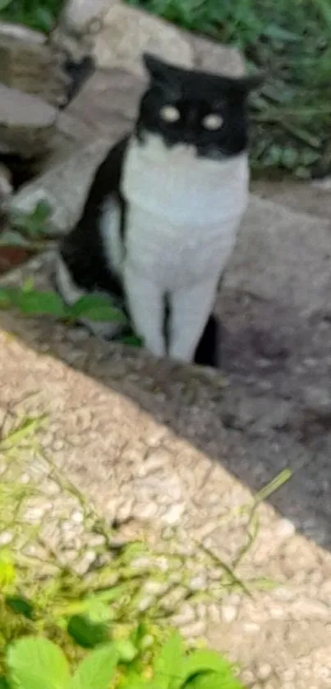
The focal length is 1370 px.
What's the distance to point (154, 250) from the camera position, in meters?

1.518 meters.

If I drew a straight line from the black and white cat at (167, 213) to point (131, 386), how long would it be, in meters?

0.217 meters.

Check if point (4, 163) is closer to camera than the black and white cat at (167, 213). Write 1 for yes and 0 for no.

0

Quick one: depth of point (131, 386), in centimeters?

137.4 centimeters.

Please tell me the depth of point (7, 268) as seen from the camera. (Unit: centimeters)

174.9 centimeters.

